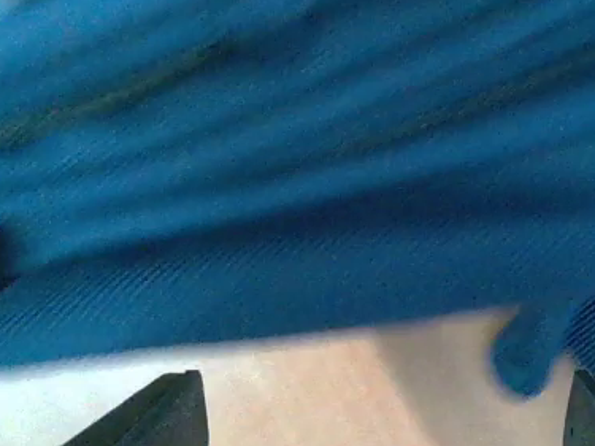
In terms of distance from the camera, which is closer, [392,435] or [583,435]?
[583,435]

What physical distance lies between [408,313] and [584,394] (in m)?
0.033

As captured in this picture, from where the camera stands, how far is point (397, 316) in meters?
0.076

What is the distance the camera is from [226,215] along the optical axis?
76 mm

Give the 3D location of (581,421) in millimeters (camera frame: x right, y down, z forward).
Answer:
(42, 29, 88)

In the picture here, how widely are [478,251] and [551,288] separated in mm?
11

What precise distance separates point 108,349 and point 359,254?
31 millimetres

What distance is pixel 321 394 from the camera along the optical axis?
0.140 metres

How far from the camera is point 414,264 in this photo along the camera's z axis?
72 mm

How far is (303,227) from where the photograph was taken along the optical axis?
7.4cm

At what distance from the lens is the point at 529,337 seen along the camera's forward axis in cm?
12.4

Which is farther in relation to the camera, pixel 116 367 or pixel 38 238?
pixel 116 367

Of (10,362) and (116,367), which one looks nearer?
(10,362)

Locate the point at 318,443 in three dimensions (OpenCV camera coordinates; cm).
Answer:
(0.5, 4.9, 14.3)

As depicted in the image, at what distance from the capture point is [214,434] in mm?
147

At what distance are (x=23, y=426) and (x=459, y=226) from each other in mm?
125

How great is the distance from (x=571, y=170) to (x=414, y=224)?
0.065 ft

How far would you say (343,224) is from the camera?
0.240 feet

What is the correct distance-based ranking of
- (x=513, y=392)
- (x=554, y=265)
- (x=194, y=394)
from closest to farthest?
(x=554, y=265) → (x=194, y=394) → (x=513, y=392)

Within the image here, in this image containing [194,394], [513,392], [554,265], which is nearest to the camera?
[554,265]

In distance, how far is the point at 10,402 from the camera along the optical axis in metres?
0.153

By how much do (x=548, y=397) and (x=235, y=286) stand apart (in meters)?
0.089

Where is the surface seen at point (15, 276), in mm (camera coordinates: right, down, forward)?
(-34, 6, 81)
